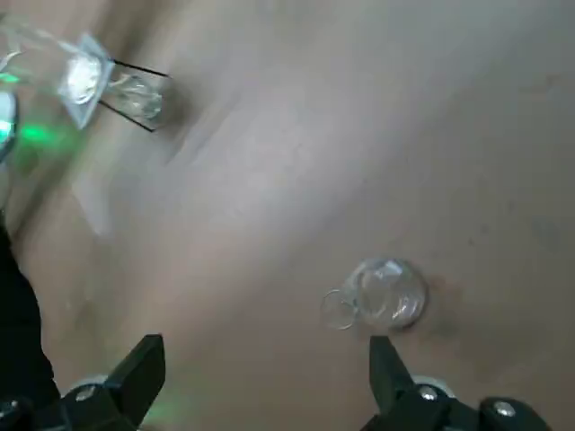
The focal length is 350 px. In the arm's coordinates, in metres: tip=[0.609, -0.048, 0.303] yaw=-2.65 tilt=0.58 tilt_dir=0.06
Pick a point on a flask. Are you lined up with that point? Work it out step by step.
Flask: at (382, 293)
Going straight down, the gripper lands at: (412, 286)
Error right in the image ~ -0.037 m
Error up in the image ~ -0.010 m
Image right, in the arm's axes = (cos(yaw), sin(yaw)) = (cos(-2.65), sin(-2.65)) = (-0.882, -0.472)
Image up, in the arm's axes = (-sin(yaw), cos(yaw)) = (0.472, -0.882)
Move = error right * image right + error up * image up = -0.037 * (-0.882, -0.472) + (-0.010) * (0.472, -0.882) = (0.028, 0.026) m
Goal = tip + move = (0.609, -0.048) + (0.028, 0.026) = (0.637, -0.022) m
Distance to move = sqrt(0.028**2 + 0.026**2) = 0.038 m
Lined up (within 0.02 m)? 0.038 >= 0.02, so no
